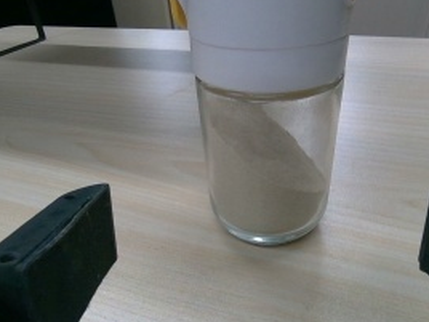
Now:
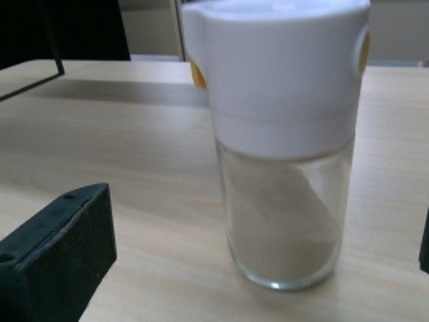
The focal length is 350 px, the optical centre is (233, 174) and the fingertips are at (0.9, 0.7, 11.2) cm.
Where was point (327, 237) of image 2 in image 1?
[313, 187]
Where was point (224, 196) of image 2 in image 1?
[206, 143]
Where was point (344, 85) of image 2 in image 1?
[335, 10]
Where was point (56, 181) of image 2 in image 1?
[33, 142]
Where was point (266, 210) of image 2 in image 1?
[249, 154]
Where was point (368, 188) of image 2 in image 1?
[357, 149]
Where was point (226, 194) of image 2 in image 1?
[207, 140]
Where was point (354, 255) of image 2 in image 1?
[340, 212]
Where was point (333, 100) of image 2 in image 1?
[322, 25]
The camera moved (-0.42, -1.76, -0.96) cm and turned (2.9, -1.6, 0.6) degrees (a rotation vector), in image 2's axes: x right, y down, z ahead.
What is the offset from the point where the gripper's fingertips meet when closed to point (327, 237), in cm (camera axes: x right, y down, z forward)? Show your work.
In image 1: (313, 187)
Lens distortion: small
With the camera's turn undone = (313, 187) rotated by (-2.9, 1.6, -0.6) degrees = (324, 204)
Shift in y = 204 - 237 = -33 px
Pixels from centre = 204 - 174 = 30 px
Depth = (focal length * move down - pixels from centre * move ahead) / shift = (350 * (-1.76) - 30 * (-0.96)) / (-33) = (-616 - (-28.8)) / (-33) = -587.2 / (-33) = 17.8 cm
Right of the camera = (x - centre x) * depth / focal length = (327 - 233) * 17.8 / 350 = 4.8 cm
Down from the camera = (y - centre y) * depth / focal length = (237 - 174) * 17.8 / 350 = 3.2 cm
From the fingertips = (right, down, depth) - fingertips = (4.8, 3.2, 17.8) - (0.9, 0.7, 11.2) = (3.9, 2.5, 6.6) cm
Between the fingers? no
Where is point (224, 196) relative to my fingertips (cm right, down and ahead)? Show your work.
In image 1: (206, 143)
Lens distortion: small
With the camera's turn undone = (206, 143) rotated by (-2.9, 1.6, -0.6) degrees = (216, 161)
Shift in y = 161 - 196 = -35 px
Pixels from centre = 161 - 174 = -13 px
Depth = (focal length * move down - pixels from centre * move ahead) / shift = (350 * (-1.76) - (-13) * (-0.96)) / (-35) = (-616 - 12.48) / (-35) = -628.48 / (-35) = 18.0 cm
Right of the camera = (x - centre x) * depth / focal length = (224 - 233) * 18.0 / 350 = -0.5 cm
Down from the camera = (y - centre y) * depth / focal length = (196 - 174) * 18.0 / 350 = 1.1 cm
From the fingertips = (right, down, depth) - fingertips = (-0.5, 1.1, 18.0) - (0.9, 0.7, 11.2) = (-1.4, 0.4, 6.8) cm
Between the fingers? no
